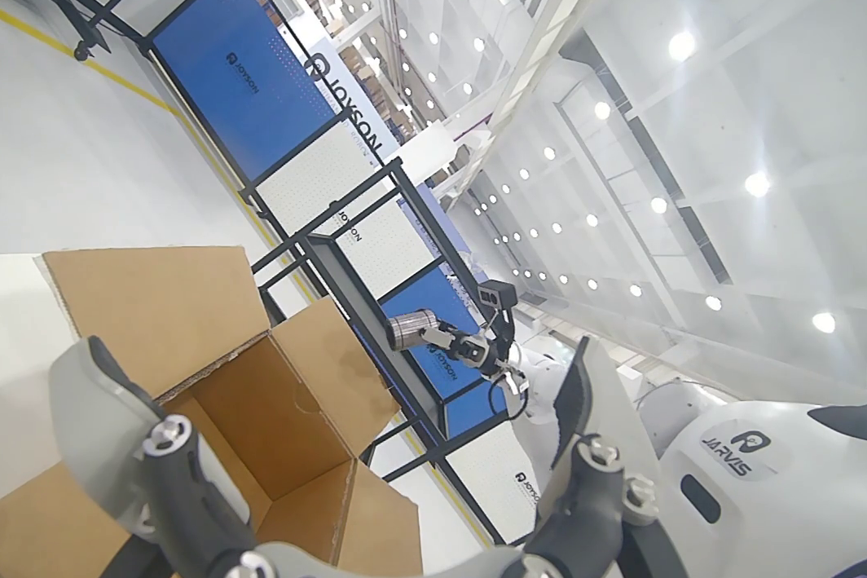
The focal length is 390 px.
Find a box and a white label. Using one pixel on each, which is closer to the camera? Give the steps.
Box: at (291, 402), depth ≈ 56.6 cm
White label: at (740, 447), depth ≈ 38.7 cm
Depths: 38.7 < 56.6
Closer: white label
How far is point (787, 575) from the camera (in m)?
0.297
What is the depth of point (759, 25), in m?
3.207
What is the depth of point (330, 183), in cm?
311.2
